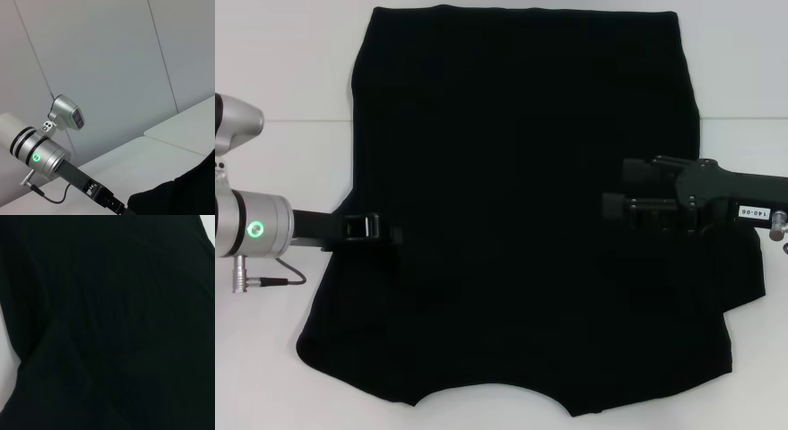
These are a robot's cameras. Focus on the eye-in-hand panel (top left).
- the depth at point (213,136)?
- About 69 centimeters from the camera.
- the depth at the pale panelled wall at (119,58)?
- About 85 centimeters from the camera.
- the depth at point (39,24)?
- About 76 centimeters from the camera.
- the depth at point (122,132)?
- About 90 centimeters from the camera.
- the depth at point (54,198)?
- About 65 centimeters from the camera.
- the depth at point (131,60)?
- About 87 centimeters from the camera.
